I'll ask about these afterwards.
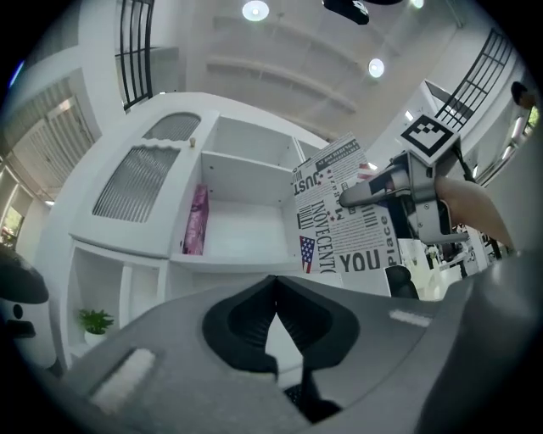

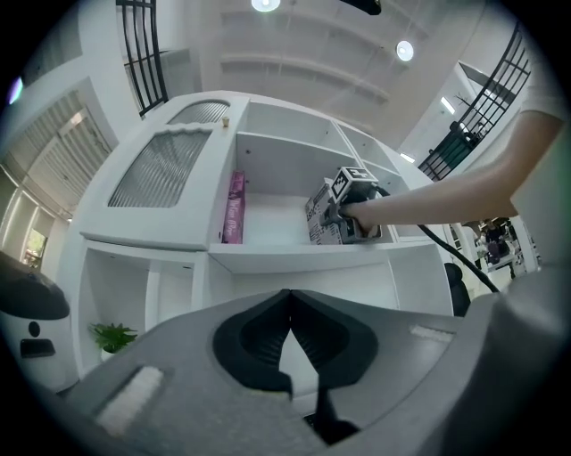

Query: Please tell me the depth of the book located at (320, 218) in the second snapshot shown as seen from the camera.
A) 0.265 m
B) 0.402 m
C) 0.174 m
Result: B) 0.402 m
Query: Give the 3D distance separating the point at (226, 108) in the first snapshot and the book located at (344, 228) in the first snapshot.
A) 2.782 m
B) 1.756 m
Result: B) 1.756 m
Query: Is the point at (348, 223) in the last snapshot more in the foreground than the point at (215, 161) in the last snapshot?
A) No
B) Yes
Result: A) No
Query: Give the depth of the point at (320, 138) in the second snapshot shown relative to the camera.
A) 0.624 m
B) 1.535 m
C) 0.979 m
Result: A) 0.624 m
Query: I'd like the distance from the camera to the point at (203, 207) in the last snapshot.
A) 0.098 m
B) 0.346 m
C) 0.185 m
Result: C) 0.185 m
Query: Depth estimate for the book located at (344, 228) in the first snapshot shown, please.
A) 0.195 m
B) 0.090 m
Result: A) 0.195 m
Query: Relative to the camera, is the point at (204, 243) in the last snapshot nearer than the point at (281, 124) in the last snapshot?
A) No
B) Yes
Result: B) Yes
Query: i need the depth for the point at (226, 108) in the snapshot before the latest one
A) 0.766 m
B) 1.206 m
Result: B) 1.206 m
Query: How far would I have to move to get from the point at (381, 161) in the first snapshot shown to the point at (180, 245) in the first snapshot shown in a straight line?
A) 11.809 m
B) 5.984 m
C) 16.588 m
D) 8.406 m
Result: B) 5.984 m
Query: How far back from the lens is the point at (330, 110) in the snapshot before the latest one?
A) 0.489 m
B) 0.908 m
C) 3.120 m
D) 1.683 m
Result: C) 3.120 m
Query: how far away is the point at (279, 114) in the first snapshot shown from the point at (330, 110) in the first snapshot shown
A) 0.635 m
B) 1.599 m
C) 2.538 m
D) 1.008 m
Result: B) 1.599 m
